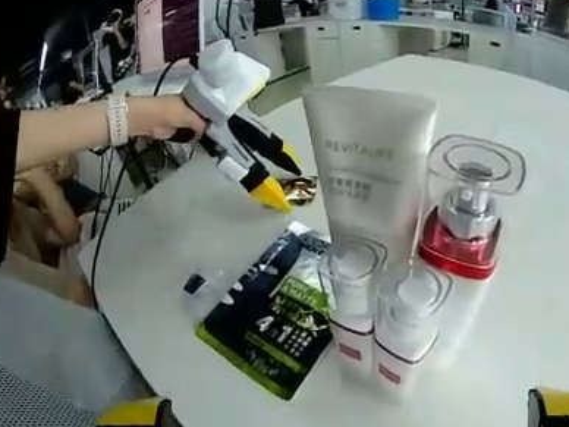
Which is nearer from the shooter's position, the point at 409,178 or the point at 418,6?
the point at 409,178

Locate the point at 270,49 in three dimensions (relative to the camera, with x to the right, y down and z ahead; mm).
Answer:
(-253, -1931, 3283)

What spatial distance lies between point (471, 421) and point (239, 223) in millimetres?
315

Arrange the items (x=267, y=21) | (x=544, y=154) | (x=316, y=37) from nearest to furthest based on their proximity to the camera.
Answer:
1. (x=544, y=154)
2. (x=316, y=37)
3. (x=267, y=21)

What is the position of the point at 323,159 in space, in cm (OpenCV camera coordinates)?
(1.7, -2.5, 14.1)

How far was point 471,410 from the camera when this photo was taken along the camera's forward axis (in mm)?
151

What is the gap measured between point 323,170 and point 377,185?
28mm

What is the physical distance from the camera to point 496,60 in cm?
155.5

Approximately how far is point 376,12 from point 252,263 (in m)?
2.77

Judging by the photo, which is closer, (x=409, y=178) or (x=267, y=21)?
(x=409, y=178)

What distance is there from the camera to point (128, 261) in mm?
376

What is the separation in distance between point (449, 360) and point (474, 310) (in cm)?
8.8

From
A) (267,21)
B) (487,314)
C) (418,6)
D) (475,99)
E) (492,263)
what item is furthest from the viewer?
(418,6)

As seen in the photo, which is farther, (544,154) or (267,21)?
(267,21)

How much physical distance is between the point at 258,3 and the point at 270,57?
0.71 meters

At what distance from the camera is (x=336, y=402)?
0.19 meters

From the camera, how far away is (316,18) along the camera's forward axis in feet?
9.62

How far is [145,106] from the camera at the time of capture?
29.9cm

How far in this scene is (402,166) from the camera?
0.12m

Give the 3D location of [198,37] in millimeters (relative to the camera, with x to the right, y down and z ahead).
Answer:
(-175, -329, 497)

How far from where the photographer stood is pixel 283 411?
191 millimetres

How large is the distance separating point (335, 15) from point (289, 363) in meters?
3.05

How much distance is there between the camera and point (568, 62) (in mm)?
921
